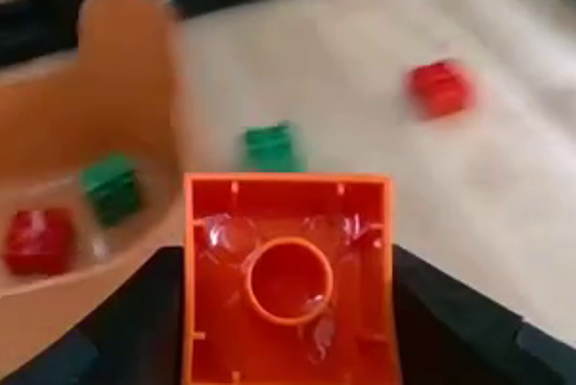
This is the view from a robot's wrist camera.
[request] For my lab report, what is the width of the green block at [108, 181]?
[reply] 0.028 meters
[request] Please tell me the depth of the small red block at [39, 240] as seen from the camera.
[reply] 0.334 meters
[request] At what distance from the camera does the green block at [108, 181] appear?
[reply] 0.347 meters
